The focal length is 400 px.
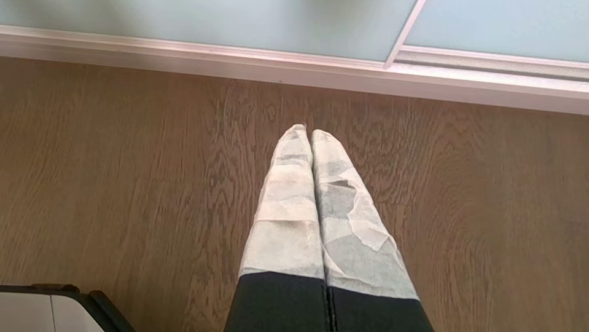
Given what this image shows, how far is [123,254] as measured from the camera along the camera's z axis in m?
0.709

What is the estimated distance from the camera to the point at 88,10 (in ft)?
2.223

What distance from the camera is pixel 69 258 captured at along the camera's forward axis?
0.699m

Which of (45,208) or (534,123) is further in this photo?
(534,123)

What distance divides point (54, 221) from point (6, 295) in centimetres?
31.4

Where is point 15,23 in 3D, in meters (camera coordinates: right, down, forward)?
(-0.549, -0.280, 0.736)

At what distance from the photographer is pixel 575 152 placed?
854 mm

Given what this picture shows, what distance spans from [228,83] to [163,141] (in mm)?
182

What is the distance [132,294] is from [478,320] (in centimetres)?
63.3

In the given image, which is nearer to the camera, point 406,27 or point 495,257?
point 406,27

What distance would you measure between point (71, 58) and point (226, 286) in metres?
0.570

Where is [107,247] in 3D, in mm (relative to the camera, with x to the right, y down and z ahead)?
(-347, 151, 711)

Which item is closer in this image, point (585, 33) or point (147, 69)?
point (585, 33)

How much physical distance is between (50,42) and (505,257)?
0.991 metres

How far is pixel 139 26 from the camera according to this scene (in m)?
0.711

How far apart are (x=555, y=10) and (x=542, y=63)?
0.145 metres

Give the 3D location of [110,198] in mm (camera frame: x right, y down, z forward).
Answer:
(-353, 63, 737)

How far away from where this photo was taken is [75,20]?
27.99 inches

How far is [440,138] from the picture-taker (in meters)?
0.831

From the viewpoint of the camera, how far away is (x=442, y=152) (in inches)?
32.37

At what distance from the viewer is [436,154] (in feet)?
2.692
